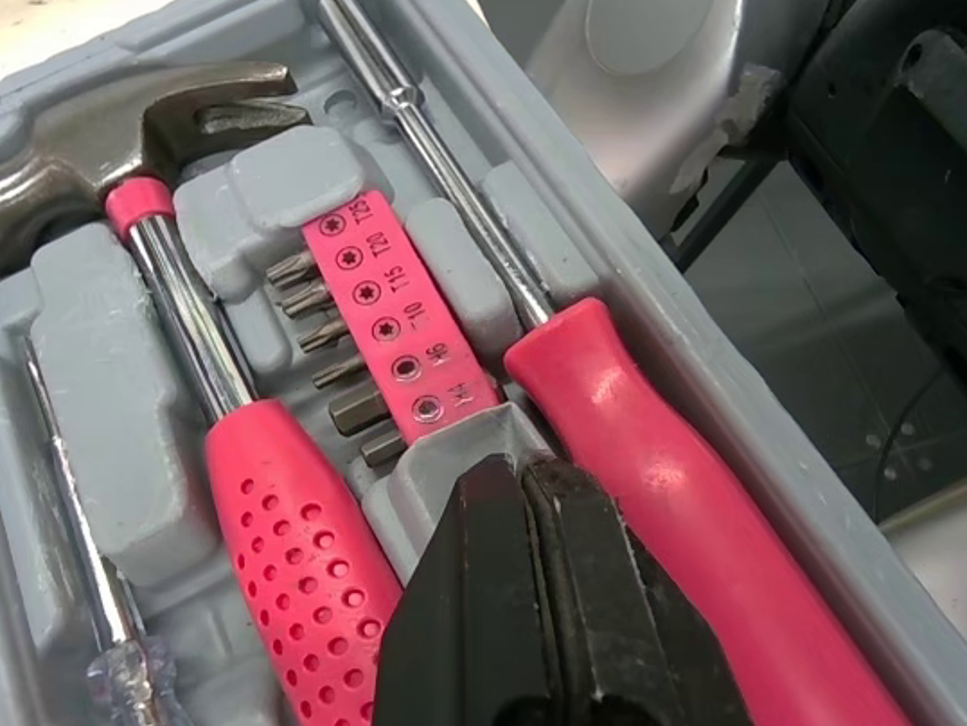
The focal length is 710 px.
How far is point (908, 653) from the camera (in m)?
0.089
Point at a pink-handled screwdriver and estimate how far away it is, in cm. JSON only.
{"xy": [317, 577], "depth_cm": 10.0}
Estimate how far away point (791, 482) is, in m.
0.097
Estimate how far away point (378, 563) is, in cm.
10.3
